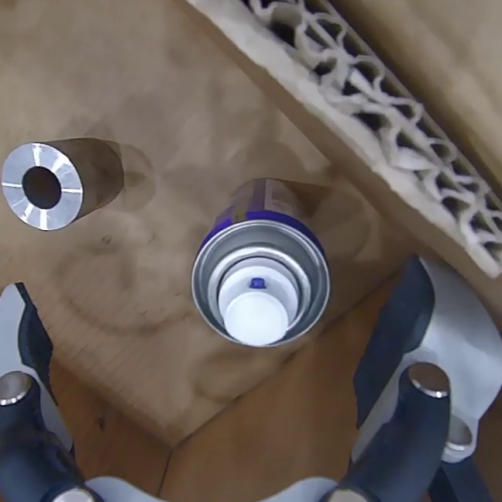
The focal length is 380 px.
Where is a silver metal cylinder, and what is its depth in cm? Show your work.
Position in the image: (56, 181)
Edges: (59, 140), (66, 224)
Apparent size = √((66 − 59)² + (224 − 140)²) = 84 px
True size ≈ 3.6 cm
Depth = focal length × true size ÷ apparent size = 380 × 3.6 ÷ 84 = 16.3 cm
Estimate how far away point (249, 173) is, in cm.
20.0
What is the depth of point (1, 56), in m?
0.20
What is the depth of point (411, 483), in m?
0.07
